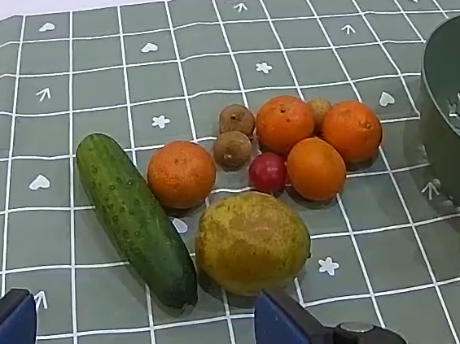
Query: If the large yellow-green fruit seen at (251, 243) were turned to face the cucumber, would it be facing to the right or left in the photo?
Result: left
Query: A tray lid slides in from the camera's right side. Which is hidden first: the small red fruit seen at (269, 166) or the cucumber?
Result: the small red fruit
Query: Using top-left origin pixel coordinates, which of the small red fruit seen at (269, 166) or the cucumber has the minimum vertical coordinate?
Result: the small red fruit
